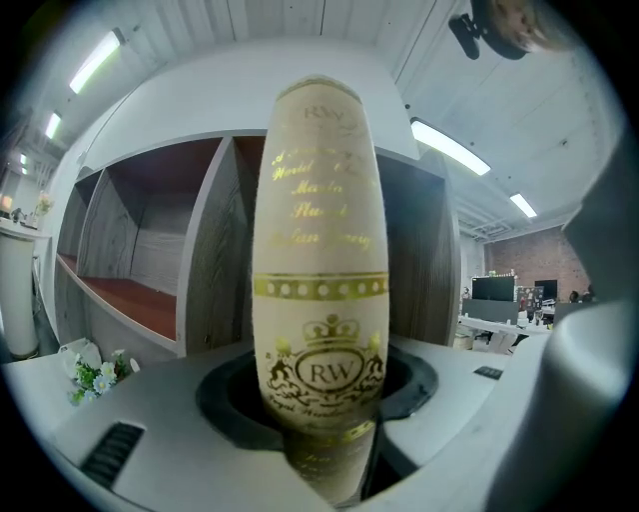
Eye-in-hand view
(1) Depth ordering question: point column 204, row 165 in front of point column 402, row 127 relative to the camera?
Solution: yes
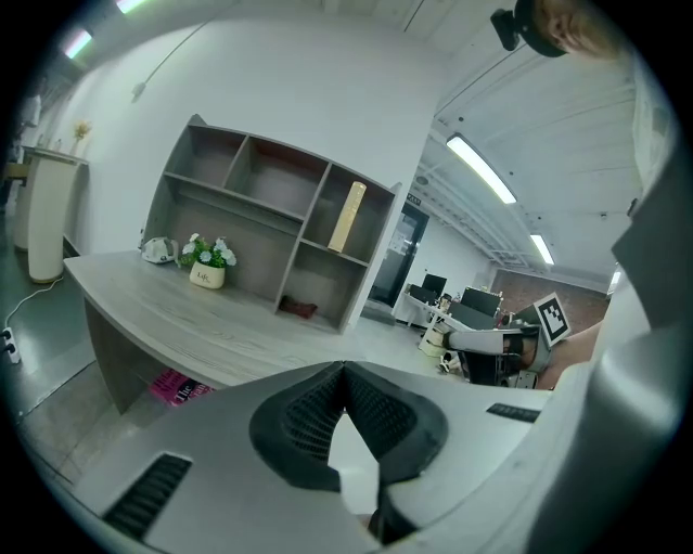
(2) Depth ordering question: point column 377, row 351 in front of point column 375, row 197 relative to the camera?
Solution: no
